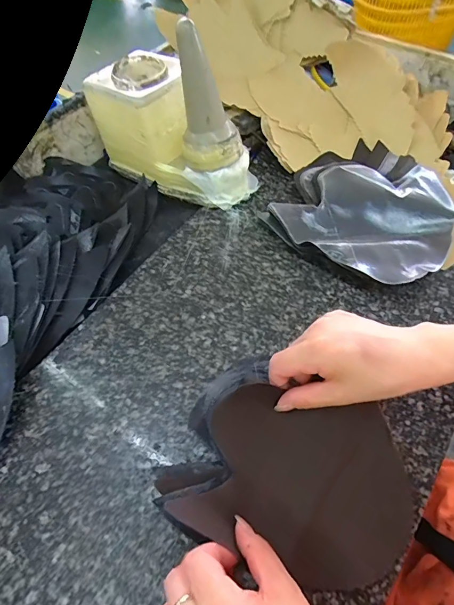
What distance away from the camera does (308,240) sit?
406mm

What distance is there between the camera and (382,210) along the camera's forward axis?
16.29 inches

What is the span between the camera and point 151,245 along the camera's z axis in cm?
47.2

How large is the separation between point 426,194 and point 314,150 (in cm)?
15.7

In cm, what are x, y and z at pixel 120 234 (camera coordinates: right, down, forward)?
(-12.7, -8.2, 44.9)

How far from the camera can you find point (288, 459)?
0.306m

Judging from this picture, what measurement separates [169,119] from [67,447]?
1.201 feet

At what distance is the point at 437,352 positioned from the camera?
0.284 m

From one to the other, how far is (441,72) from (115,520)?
67.6 centimetres

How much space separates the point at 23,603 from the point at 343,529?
239 mm

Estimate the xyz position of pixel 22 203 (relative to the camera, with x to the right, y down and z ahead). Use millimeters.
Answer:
(-246, -119, 454)

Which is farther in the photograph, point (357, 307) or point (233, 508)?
point (357, 307)

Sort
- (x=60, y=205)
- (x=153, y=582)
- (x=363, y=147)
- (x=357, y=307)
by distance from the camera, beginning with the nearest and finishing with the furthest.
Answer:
1. (x=153, y=582)
2. (x=357, y=307)
3. (x=60, y=205)
4. (x=363, y=147)

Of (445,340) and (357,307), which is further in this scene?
(357,307)

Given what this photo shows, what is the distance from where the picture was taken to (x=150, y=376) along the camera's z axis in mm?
360

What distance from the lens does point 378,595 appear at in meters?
0.269

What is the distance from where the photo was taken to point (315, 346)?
11.24 inches

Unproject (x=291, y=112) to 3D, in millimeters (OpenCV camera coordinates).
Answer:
(87, -258, 512)

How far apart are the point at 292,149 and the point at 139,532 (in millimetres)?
457

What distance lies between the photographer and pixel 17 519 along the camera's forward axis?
0.299m

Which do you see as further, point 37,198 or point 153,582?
point 37,198

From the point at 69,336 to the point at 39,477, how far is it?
131 mm

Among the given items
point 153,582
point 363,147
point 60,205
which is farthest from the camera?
point 363,147
